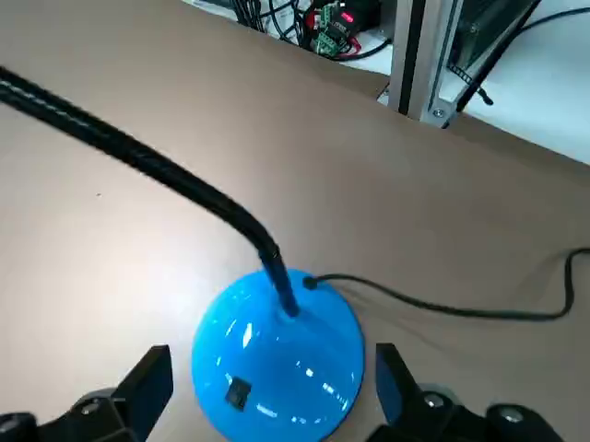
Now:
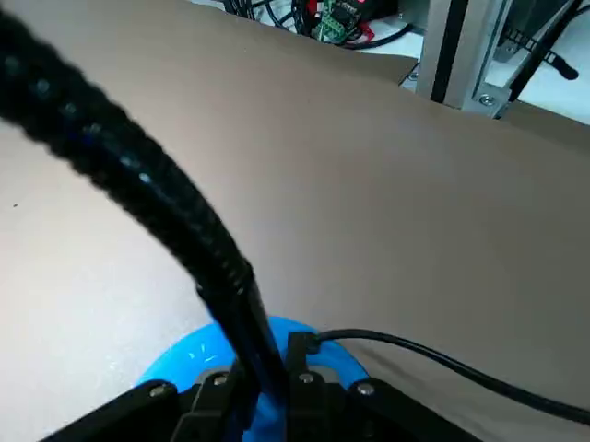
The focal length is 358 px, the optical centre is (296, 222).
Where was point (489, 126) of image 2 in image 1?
[437, 134]
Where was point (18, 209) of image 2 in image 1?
[101, 197]
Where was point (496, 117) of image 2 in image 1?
[443, 127]
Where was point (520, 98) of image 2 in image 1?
[464, 110]
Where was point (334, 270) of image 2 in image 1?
[325, 238]
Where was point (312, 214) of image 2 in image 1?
[311, 199]
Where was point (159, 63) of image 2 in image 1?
[188, 74]
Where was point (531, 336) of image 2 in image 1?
[444, 277]
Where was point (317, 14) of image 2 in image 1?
[315, 26]
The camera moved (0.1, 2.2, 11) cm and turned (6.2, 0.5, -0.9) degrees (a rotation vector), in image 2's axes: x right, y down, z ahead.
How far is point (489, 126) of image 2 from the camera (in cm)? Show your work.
In image 1: (437, 134)
Lens distortion: small
Corrected for the turn = (437, 134) rotated by (-6.2, -0.5, 0.9) degrees = (432, 177)
Parallax in x = 432 - 489 = -57 px
Pixels from centre = 432 - 296 = 136 px
Depth = (focal length * move right - pixels from centre * move ahead) / parallax = (358 * 0.1 - 136 * 11) / (-57) = (35.8 - 1496) / (-57) = -1460.2 / (-57) = 25.6 cm
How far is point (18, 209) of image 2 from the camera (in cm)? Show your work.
In image 1: (101, 197)
Lens distortion: small
Corrected for the turn = (101, 197) rotated by (-6.2, -0.5, 0.9) degrees = (97, 233)
Parallax in x = 97 - 18 = 79 px
Pixels from centre = 97 - 296 = -199 px
Depth = (focal length * move right - pixels from centre * move ahead) / parallax = (358 * 0.1 - (-199) * 11) / 79 = (35.8 - (-2189)) / 79 = 2224.8 / 79 = 28.2 cm
